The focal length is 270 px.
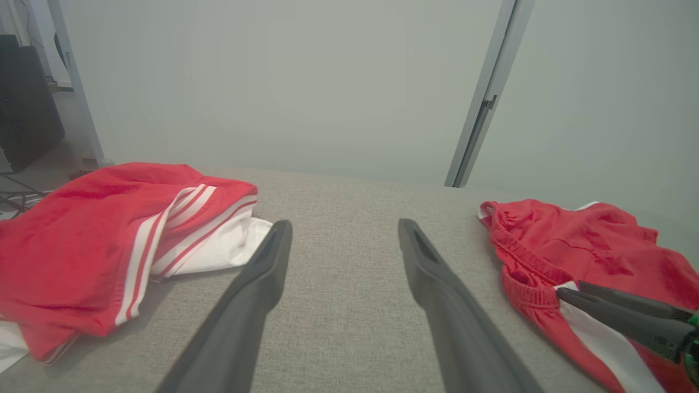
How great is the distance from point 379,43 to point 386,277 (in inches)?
21.53

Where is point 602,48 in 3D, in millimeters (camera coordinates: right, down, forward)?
(603, -384, 603)

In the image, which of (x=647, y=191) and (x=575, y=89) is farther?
(x=647, y=191)

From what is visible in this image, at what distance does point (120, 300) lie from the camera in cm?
17.7

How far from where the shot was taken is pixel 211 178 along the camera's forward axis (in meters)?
0.298

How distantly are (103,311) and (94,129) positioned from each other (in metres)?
0.697

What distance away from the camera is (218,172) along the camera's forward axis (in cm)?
41.1

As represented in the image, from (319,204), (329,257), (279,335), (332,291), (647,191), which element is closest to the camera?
(279,335)

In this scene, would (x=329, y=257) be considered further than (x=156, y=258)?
Yes

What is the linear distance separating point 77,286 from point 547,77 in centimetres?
89.9

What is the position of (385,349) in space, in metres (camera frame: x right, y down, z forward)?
(0.027, 0.105, 0.199)

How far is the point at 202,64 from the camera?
1.893 feet

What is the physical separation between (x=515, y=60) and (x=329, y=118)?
0.466 m

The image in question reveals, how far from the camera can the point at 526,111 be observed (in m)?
0.683

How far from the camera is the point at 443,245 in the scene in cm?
30.4

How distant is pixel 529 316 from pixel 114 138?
88.9 centimetres

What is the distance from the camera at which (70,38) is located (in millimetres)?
524

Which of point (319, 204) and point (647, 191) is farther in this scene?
point (647, 191)

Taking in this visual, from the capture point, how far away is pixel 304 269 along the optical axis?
0.249 m

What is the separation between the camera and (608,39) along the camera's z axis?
593 millimetres

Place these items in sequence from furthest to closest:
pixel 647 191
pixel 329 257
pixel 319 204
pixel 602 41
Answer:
pixel 647 191 > pixel 602 41 > pixel 319 204 > pixel 329 257

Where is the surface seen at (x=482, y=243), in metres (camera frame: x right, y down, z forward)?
(0.158, 0.041, 0.318)

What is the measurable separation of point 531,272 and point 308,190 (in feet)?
0.924
